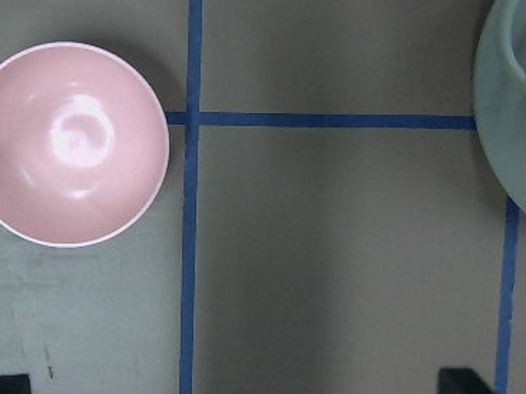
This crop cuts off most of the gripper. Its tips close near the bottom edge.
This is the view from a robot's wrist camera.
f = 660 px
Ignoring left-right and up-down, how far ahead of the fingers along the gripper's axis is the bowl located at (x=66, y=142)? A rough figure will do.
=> 33 centimetres.
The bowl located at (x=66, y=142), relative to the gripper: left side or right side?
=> Left, as far as I can tell.
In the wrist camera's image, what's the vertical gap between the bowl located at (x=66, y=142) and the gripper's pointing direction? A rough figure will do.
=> Estimate: 3 centimetres up.
